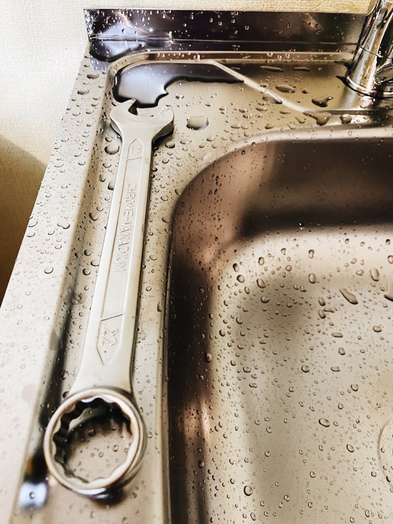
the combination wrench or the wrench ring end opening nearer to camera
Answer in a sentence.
Pretty sure it's the wrench ring end opening.

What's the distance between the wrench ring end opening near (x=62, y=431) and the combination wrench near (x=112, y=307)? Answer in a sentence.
I get 5.5 cm.

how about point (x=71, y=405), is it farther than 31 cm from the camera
no

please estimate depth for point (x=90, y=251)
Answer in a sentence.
The depth is 24.4 cm.

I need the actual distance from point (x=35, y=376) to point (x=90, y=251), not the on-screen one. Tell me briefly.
Estimated: 6.7 cm.

